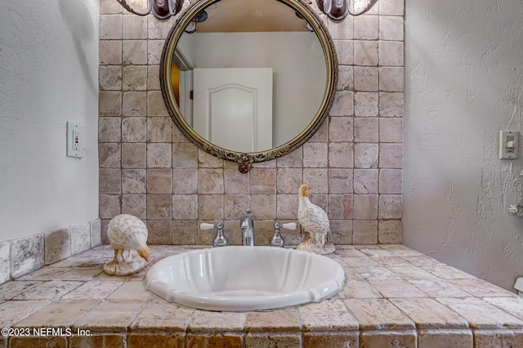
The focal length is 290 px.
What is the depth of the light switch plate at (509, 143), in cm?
104.8
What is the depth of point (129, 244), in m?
0.777
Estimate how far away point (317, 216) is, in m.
0.975
